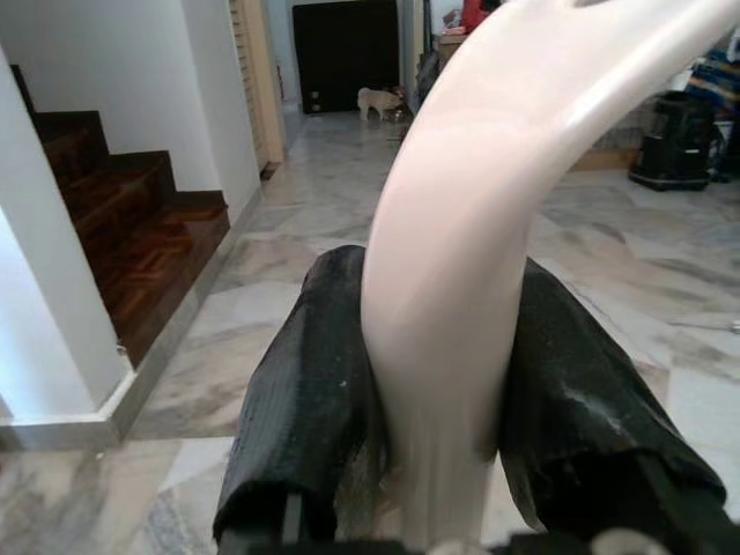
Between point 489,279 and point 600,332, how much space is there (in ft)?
0.104

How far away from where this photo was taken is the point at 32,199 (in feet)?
2.840

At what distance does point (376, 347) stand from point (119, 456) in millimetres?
1200

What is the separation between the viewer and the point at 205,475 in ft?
3.225

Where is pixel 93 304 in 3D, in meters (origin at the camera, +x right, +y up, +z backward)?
(-0.600, -0.073, -1.009)

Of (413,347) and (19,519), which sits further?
(19,519)

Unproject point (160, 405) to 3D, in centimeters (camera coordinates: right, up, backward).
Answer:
(-53.0, -33.8, -117.6)

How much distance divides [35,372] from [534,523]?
1.164 m

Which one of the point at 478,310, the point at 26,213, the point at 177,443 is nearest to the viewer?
the point at 478,310

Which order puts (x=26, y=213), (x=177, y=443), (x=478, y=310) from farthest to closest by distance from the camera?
(x=177, y=443) > (x=26, y=213) > (x=478, y=310)

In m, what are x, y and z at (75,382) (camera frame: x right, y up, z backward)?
(-0.616, -0.232, -0.975)

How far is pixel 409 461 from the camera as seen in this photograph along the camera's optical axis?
0.069 meters

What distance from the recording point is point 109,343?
3.498ft

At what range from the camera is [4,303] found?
0.884 metres

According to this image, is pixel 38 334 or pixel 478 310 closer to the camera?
pixel 478 310

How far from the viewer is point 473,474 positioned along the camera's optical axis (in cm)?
7.3

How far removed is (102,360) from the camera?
1037mm

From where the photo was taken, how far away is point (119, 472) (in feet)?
3.294

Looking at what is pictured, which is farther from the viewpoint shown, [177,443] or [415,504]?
[177,443]

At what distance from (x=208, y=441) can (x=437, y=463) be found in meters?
1.124

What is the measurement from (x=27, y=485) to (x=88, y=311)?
38.7 centimetres

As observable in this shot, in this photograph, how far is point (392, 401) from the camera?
0.207 feet
